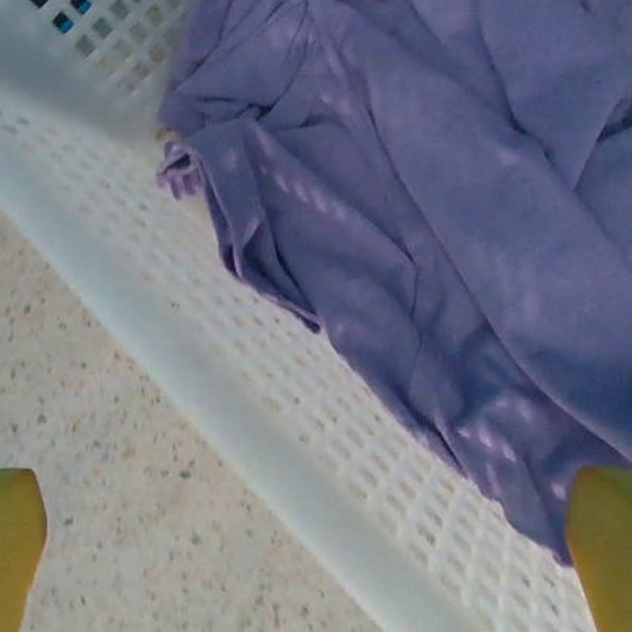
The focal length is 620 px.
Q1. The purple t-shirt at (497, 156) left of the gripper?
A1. nope

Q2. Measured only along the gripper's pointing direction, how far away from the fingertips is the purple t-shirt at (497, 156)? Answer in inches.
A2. About 5.8in.

